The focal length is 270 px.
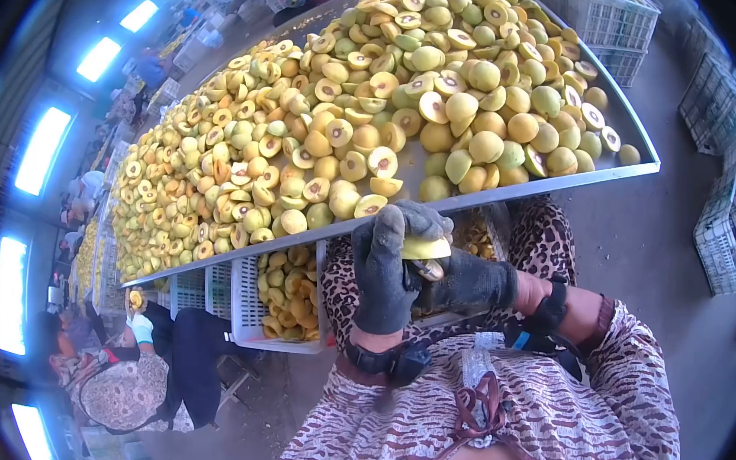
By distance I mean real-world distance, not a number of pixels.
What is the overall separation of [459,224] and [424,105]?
48.7 cm

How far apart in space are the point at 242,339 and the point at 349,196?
0.595 meters

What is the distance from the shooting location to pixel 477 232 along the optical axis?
2.593 ft

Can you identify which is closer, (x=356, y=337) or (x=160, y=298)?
(x=356, y=337)

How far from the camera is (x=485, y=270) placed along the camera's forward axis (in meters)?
0.274

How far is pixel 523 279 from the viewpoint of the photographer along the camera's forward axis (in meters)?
0.263

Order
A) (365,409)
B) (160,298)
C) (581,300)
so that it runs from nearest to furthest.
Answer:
(581,300) < (365,409) < (160,298)

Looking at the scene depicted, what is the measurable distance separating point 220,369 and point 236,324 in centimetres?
66.9

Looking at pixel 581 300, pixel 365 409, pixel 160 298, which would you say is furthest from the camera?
pixel 160 298

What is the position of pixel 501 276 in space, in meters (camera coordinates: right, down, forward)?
(0.150, 0.051, 0.268)

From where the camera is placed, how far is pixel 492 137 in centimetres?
39.3

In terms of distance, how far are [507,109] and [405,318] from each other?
0.414 metres

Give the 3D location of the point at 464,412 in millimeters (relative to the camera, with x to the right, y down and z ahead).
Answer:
(80, 149, 170)

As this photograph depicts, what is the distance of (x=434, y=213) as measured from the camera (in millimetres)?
255

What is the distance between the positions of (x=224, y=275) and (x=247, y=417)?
0.684m

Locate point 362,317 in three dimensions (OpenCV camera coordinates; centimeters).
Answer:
(-0.6, 9.3, 27.5)

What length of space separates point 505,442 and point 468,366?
151mm

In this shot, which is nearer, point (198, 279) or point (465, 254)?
point (465, 254)

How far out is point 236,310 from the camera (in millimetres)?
749

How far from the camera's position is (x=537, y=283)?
25.7cm

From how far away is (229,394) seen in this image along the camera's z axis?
837 mm

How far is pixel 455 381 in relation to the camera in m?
0.273

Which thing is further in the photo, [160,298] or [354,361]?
[160,298]
